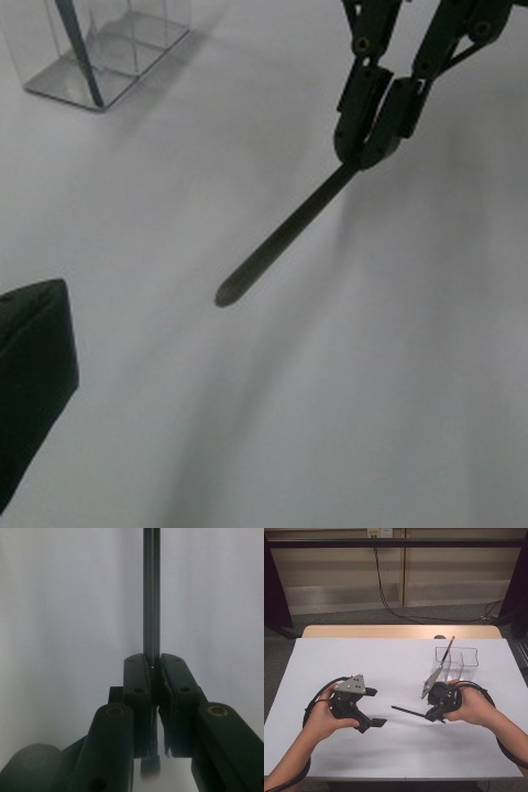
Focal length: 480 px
estimated depth of the spot at column 425, row 216 ... 10.0 inches
estimated 3D distance, the spot at column 293, row 93 to the stick near column 284, row 236 ... 7.2 inches
farther target (the spot at column 53, row 34, the stick near column 284, row 236) ... the spot at column 53, row 34
